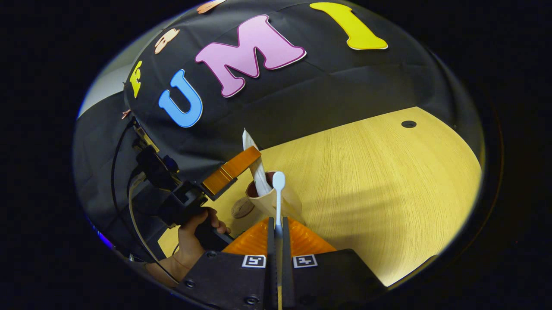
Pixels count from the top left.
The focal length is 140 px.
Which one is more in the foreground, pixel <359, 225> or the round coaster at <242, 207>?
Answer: Pixel <359, 225>
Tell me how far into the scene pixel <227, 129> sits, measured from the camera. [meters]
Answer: About 0.624 m
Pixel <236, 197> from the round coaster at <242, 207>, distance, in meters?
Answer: About 0.080 m
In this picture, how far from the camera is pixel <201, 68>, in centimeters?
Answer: About 38.5 cm
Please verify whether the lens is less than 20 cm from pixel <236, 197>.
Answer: No
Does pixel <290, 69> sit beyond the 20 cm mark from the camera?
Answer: Yes
